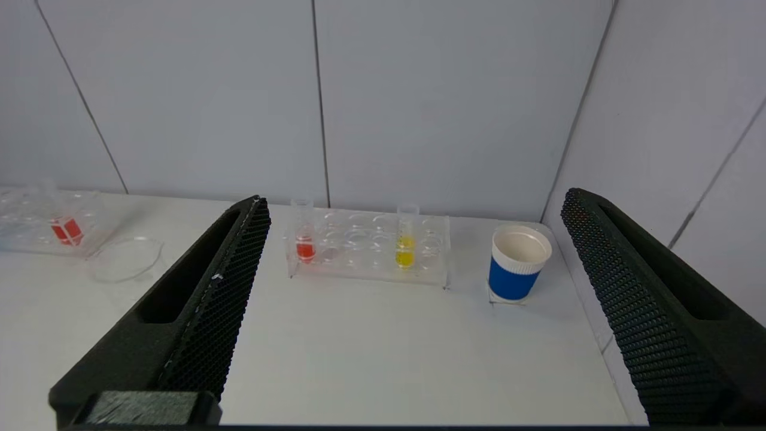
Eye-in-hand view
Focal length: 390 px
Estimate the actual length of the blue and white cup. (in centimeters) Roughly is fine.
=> 11 cm
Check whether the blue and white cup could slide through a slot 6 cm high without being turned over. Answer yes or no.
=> no
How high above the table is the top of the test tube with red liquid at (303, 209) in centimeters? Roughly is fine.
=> 6 cm
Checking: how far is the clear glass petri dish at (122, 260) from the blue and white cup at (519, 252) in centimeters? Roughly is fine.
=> 51 cm
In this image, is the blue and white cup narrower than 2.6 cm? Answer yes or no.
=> no
